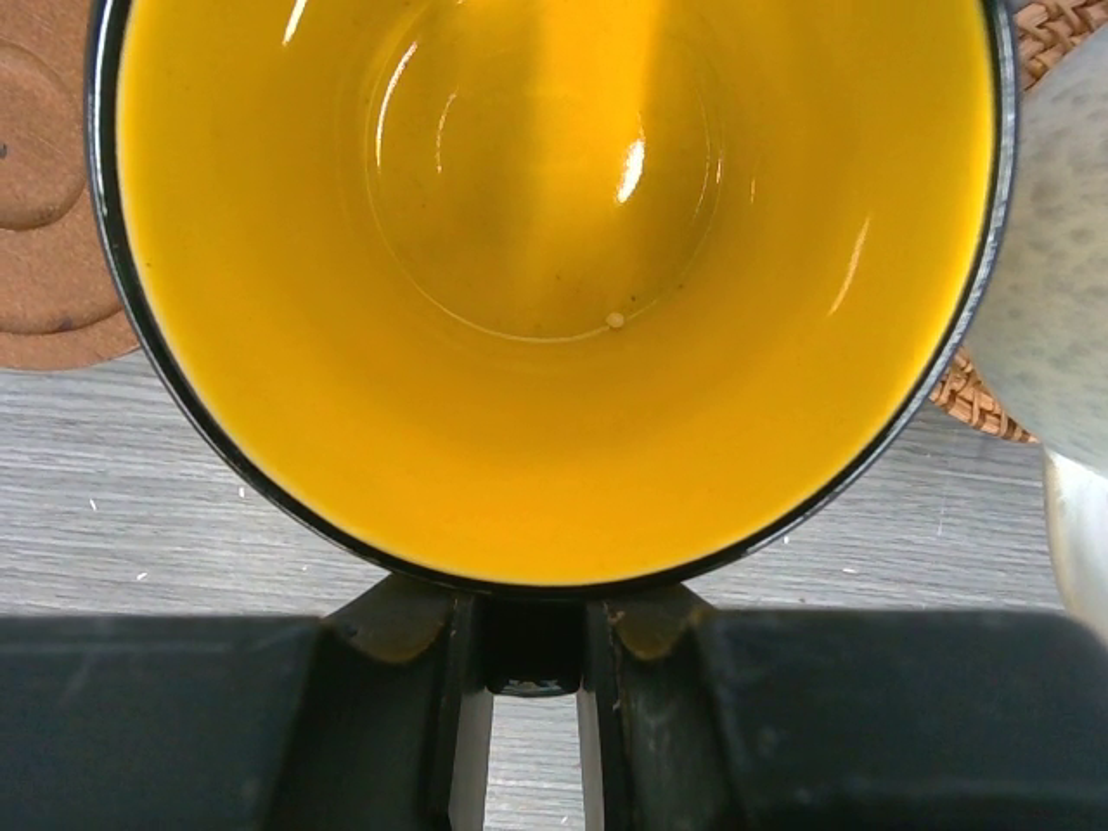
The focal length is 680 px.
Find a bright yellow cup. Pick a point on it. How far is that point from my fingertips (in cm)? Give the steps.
Where the fingertips would meet: pixel (534, 505), depth ≈ 14.9 cm
Bright yellow cup: pixel (544, 293), depth ≈ 14.2 cm
Forward = object depth − fingertip depth = 14.2 − 14.9 = -0.7 cm
Right of the fingertips ≈ 0.2 cm
Down from the fingertips ≈ -4.5 cm
Total distance = √(forward² + right² + down²) = √((-0.7)² + 0.2² + (-4.5)²) = 4.6 cm
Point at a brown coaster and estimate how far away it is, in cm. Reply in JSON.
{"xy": [63, 321], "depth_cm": 16.3}
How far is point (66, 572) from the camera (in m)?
0.20
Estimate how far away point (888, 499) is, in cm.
18.6
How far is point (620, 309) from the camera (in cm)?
14.2
